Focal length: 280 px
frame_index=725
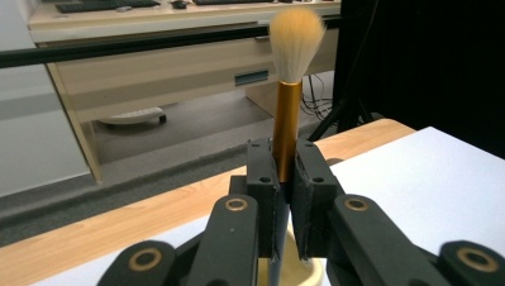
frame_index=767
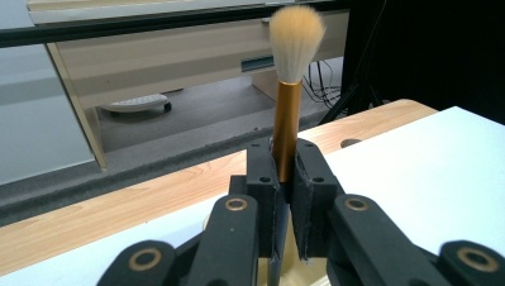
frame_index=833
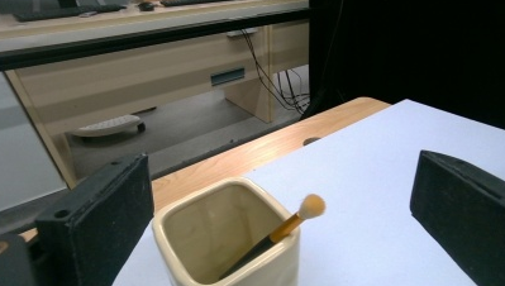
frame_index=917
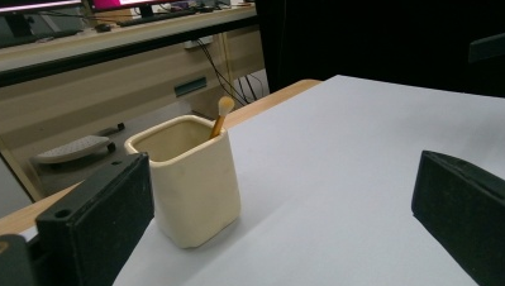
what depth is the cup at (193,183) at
Close to 24.1 centimeters.
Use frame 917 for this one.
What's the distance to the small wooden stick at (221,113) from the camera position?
The camera is 23.5 centimeters from the small wooden stick at (221,113).
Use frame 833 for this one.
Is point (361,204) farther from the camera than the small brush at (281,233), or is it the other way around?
Point (361,204) is the farther one.
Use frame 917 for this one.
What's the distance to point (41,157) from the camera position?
It's about 162.5 centimeters away.
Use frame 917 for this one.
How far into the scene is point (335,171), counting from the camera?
Maybe 36.1 centimeters.
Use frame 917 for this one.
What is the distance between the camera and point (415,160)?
Roughly 35.8 centimeters.
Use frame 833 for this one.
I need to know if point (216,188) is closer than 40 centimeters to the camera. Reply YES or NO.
YES.
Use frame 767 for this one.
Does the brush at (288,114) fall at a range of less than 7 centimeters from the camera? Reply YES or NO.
NO.
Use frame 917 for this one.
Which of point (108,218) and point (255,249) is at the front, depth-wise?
Point (108,218) is nearer.
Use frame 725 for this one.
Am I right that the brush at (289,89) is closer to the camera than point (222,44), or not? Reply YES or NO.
YES.
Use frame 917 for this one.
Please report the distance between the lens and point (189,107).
233.6 centimeters or so.
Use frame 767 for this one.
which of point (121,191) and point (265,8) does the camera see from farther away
Point (265,8) is the farther one.
